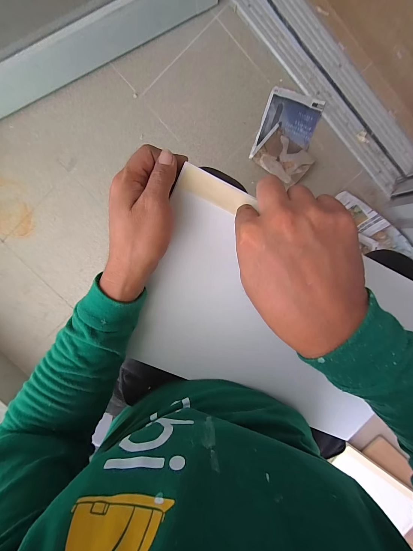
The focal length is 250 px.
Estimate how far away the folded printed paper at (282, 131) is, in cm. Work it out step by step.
Endpoints: (316, 99), (286, 186)
True size ≈ 26.9 cm
Apparent size = √((316 - 286)² + (186 - 99)²) = 92 px
Distance from the camera = focal length · true size / apparent size = 250 · 26.9 / 92 = 73.1 cm
